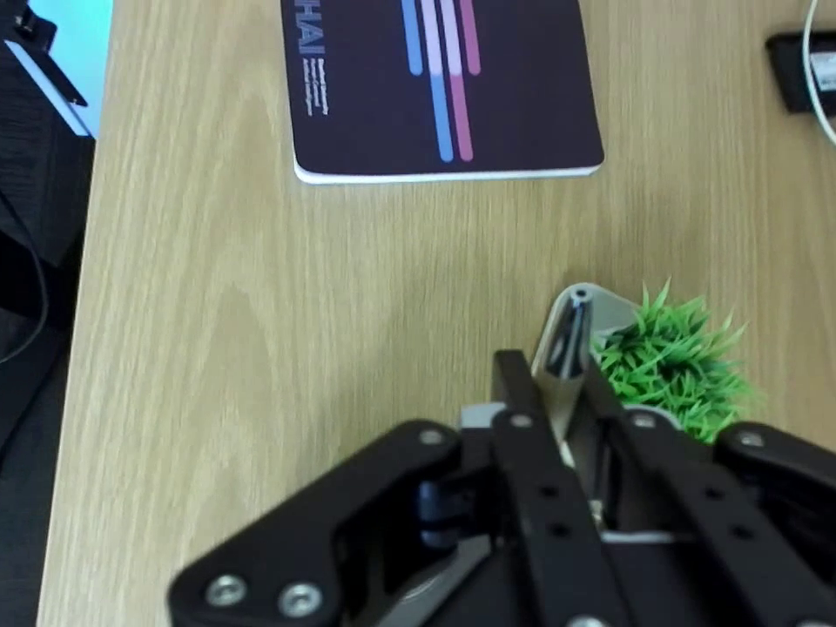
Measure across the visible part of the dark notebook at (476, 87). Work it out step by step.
Actual size ≈ 20.1 cm
Opposite edges: (289, 91), (590, 86)
Size in pixels = √((590 - 289)² + (91 - 86)²) = 301 px
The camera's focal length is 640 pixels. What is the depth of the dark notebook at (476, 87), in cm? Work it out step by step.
Depth = focal length · actual size / size in pixels = 640 · 20.1 / 301 = 42.7 cm
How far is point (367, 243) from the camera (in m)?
0.394
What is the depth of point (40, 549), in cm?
102.0
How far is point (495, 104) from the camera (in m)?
0.420
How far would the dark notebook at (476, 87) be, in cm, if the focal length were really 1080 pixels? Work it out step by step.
Depth = focal length · actual size / size in pixels = 1080 · 20.1 / 301 = 72.1 cm
